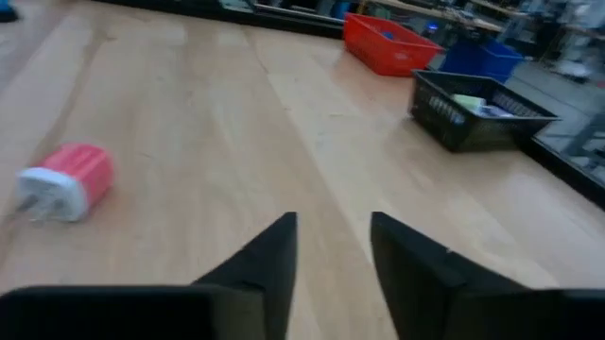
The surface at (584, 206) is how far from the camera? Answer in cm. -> 31.7 centimeters.
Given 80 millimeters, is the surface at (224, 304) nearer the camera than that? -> Yes.
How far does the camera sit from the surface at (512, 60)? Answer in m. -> 2.456 meters.
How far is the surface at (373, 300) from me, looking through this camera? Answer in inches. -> 6.9 inches.
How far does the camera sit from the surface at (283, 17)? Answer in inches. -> 21.9 inches.
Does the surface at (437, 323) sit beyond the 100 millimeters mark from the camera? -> No.
